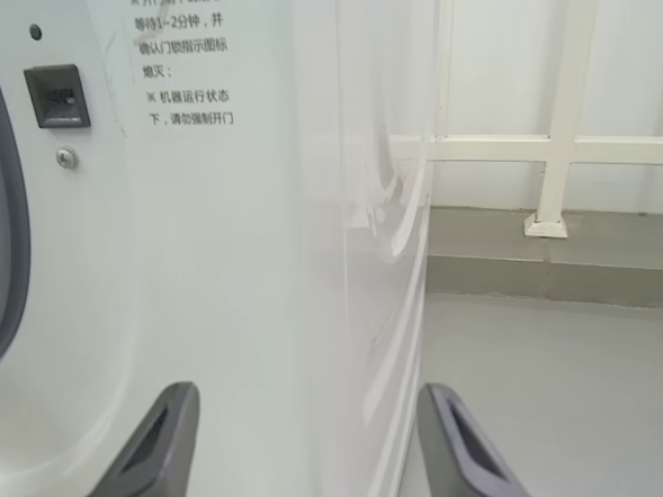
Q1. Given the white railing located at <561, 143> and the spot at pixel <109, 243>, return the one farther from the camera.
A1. white railing located at <561, 143>

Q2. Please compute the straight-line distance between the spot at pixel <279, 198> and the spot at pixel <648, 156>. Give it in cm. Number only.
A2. 94.1

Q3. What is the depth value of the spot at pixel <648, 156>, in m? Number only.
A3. 0.937

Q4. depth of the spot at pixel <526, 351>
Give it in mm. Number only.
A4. 852

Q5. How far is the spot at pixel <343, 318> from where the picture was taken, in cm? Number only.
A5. 22.9

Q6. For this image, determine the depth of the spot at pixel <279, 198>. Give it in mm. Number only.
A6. 170

